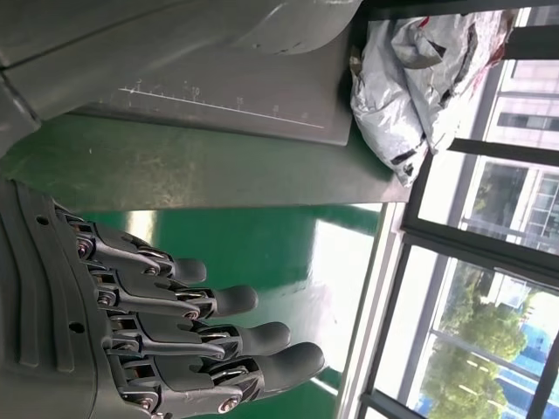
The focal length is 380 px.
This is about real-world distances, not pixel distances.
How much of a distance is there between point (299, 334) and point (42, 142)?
49.7 centimetres

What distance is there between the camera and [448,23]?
413 millimetres

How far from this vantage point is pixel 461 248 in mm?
2226

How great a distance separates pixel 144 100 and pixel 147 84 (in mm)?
11

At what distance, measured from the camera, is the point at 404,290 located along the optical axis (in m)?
2.417

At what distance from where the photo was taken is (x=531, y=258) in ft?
6.811

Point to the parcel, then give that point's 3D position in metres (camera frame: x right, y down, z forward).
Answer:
[418, 78], at (0.144, -0.138, 0.410)

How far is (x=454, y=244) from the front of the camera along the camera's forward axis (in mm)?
2246

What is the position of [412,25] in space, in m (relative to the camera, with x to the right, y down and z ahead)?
(0.132, -0.184, 0.391)

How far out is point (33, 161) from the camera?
21.6 cm

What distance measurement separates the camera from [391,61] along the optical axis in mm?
408

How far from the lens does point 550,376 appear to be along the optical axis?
2.026 meters

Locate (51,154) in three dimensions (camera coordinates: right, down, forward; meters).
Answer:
(-0.143, -0.035, 0.222)
